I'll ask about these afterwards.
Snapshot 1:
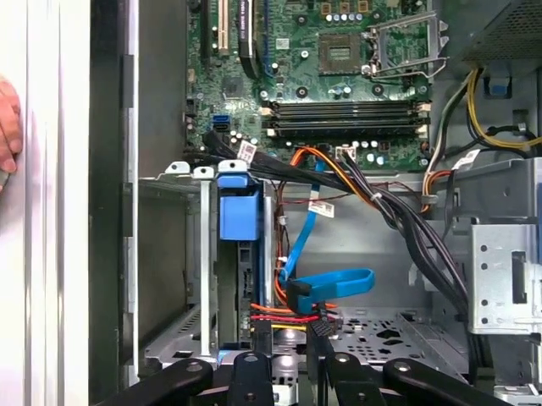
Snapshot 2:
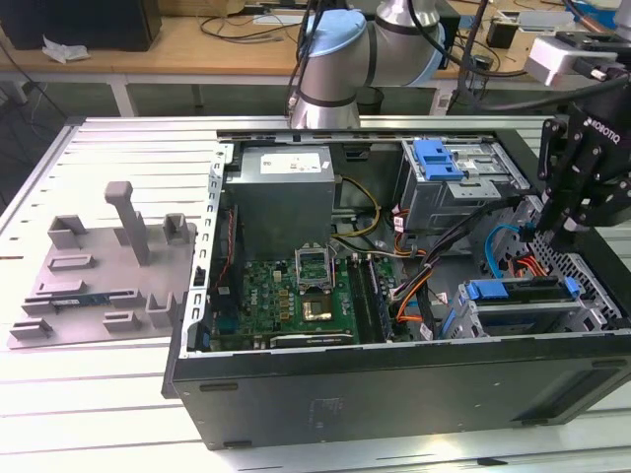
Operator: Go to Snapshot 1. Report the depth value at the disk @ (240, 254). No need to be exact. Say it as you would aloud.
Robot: twenty-one centimetres
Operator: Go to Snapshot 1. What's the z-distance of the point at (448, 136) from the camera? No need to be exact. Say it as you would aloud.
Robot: thirty-four centimetres
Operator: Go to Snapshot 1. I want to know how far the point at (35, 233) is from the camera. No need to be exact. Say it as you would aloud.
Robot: thirty-nine centimetres
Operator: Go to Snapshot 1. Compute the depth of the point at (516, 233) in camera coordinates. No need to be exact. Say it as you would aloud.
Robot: eighteen centimetres
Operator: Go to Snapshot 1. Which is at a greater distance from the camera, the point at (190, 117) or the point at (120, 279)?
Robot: the point at (190, 117)
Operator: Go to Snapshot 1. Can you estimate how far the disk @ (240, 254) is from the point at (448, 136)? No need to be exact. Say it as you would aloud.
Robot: twenty-six centimetres
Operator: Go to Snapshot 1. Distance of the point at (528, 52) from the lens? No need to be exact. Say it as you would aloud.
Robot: twenty-nine centimetres
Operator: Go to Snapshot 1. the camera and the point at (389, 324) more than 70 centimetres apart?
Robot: no
